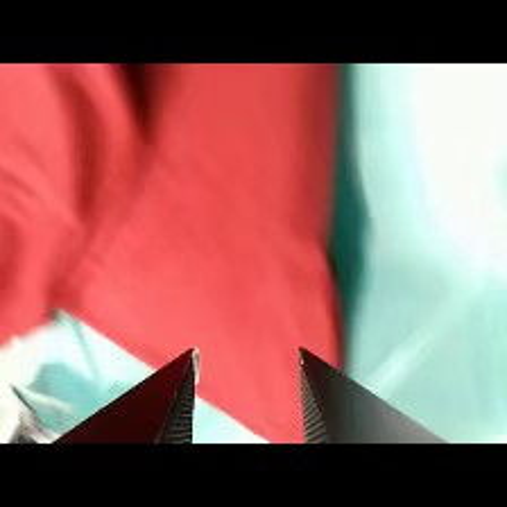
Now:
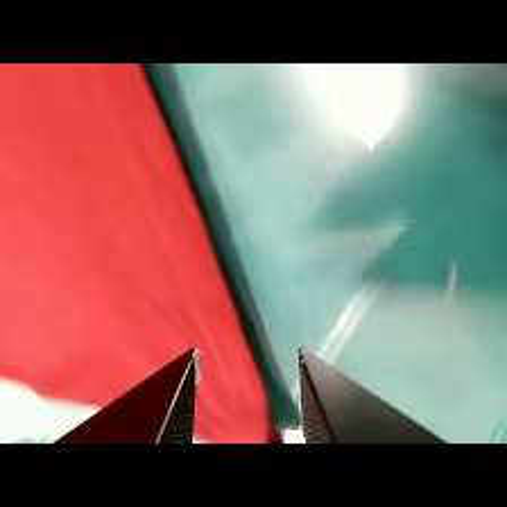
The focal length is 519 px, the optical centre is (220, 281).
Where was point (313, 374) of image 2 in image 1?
on the gripper
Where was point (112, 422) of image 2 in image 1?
on the gripper
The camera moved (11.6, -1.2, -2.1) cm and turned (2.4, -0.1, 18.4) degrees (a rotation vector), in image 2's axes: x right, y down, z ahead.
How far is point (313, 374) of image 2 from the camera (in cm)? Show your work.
Match in image 1: it moves with the camera, so can't triangulate
Depth by eye ≈ 14.7 cm
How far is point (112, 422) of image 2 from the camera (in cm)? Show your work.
Match in image 1: it moves with the camera, so can't triangulate
Depth by eye ≈ 11.6 cm
